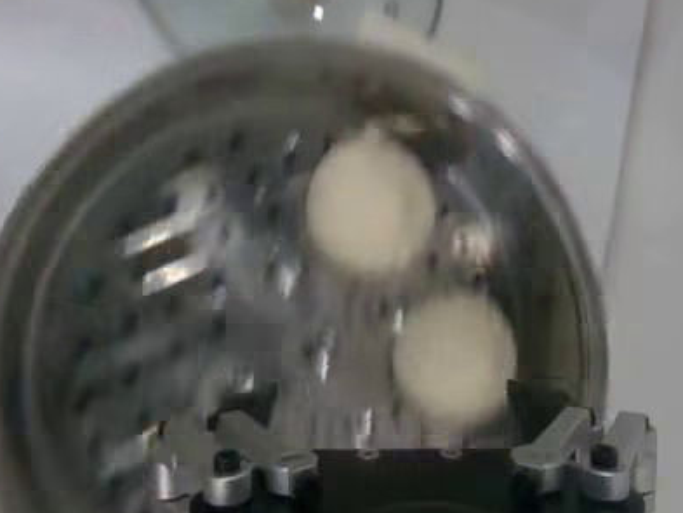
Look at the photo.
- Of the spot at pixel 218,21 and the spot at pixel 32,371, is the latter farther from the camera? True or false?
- false
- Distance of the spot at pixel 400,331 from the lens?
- 0.334 m
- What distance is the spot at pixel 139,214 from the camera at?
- 0.314 m
